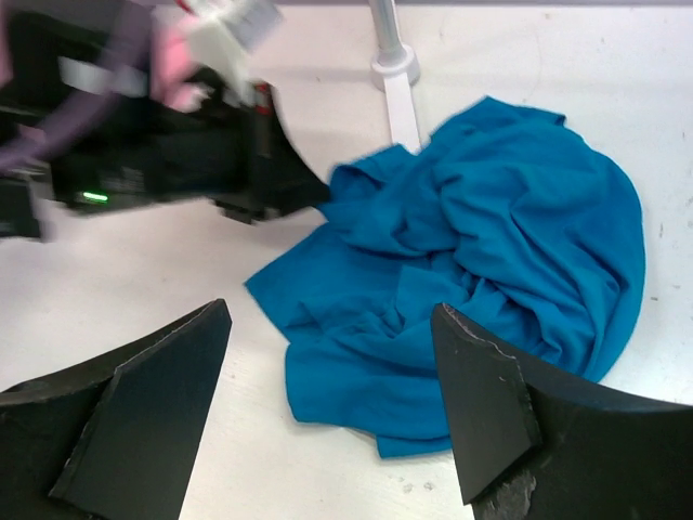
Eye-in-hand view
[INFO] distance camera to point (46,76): 7.7 in.
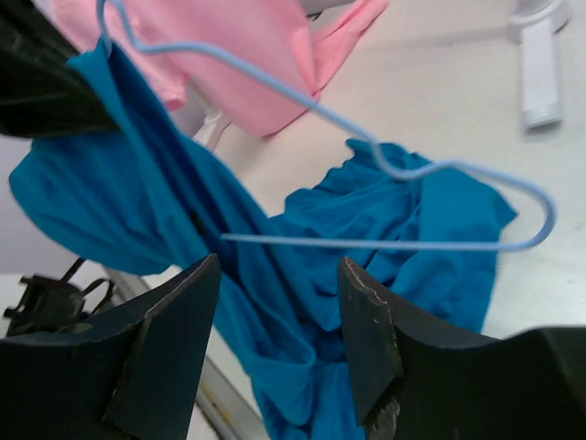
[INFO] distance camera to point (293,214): 16.2 in.
